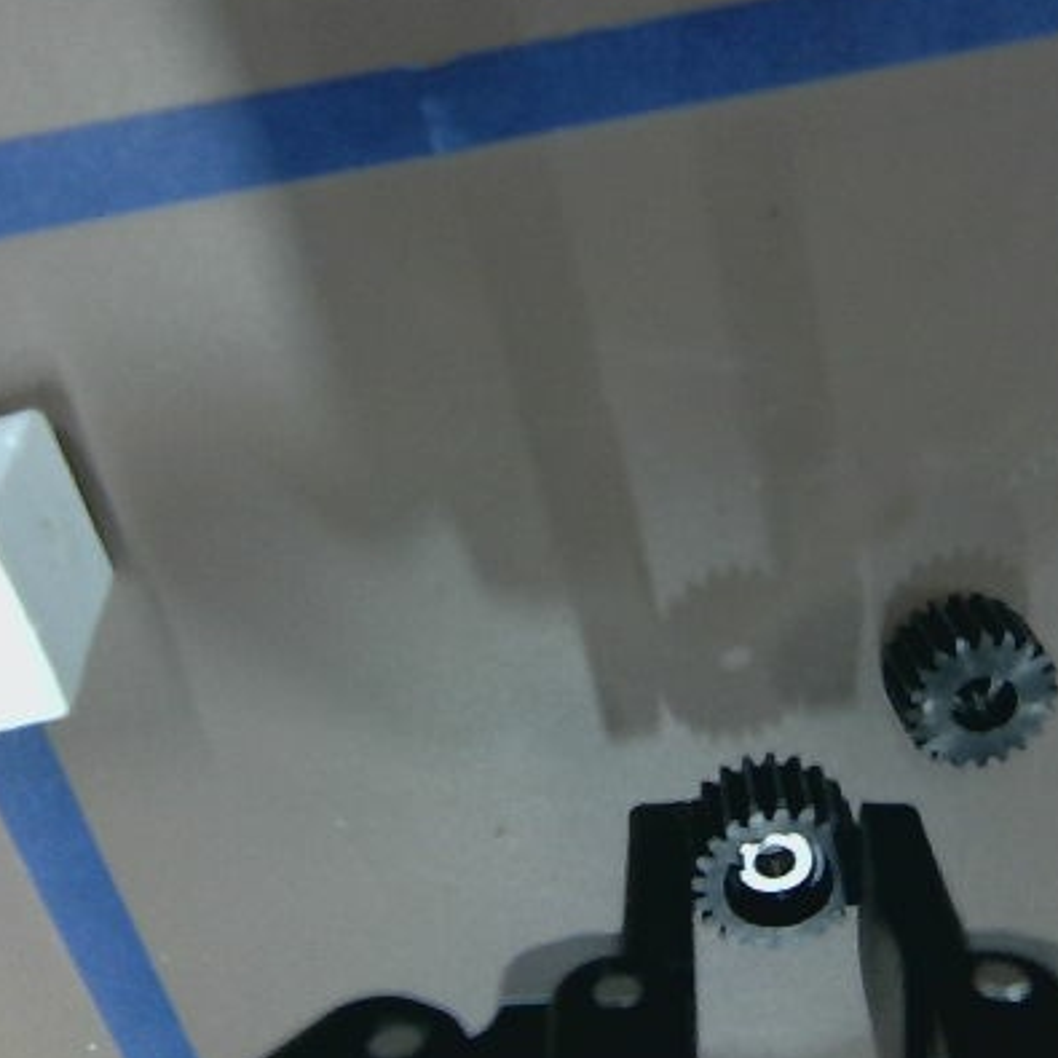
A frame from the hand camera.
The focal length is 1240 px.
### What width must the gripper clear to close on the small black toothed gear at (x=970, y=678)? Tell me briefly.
The estimated width of the small black toothed gear at (x=970, y=678) is 0.8 inches.

